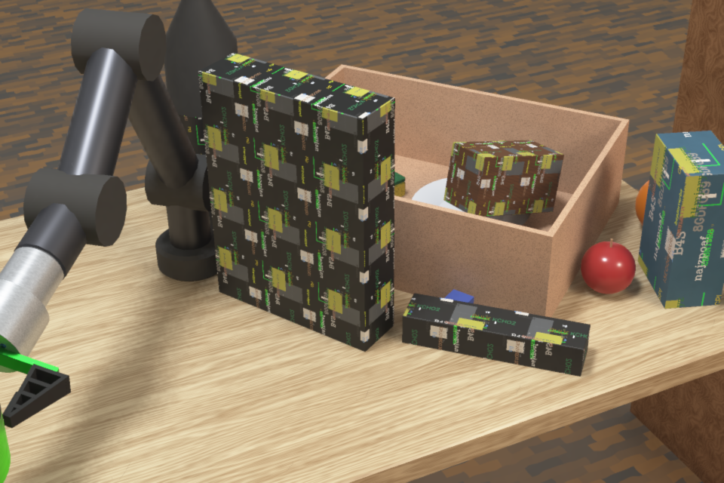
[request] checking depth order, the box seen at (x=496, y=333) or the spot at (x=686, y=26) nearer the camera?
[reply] The box seen at (x=496, y=333)
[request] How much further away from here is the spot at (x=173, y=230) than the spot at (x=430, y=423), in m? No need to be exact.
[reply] 0.2 metres
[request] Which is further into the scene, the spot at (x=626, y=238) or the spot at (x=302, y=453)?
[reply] The spot at (x=626, y=238)
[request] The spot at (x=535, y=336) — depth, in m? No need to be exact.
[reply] 1.2 metres
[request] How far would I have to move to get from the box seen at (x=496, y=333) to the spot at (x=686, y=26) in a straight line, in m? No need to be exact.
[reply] 3.1 metres
